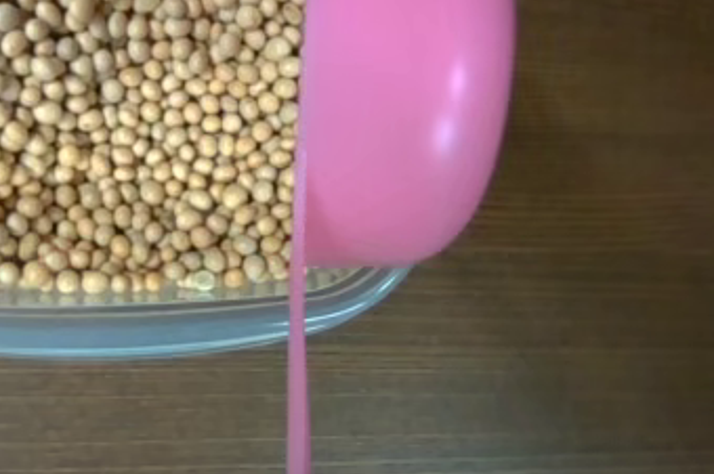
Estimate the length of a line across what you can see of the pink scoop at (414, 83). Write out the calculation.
True size ≈ 3.3 cm
Endpoints: (304, 79), (509, 87)
Size in pixels = √((509 − 304)² + (87 − 79)²) = 205 px
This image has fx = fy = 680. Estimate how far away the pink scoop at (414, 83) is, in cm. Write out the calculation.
Depth = focal length × true size ÷ size in pixels = 680 × 3.3 ÷ 205 = 10.9 cm
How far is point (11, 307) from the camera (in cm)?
17.3
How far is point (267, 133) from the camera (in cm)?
21.0
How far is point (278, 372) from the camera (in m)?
0.253
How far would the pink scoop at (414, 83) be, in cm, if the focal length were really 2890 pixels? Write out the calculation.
Depth = focal length × true size ÷ size in pixels = 2890 × 3.3 ÷ 205 = 46.5 cm
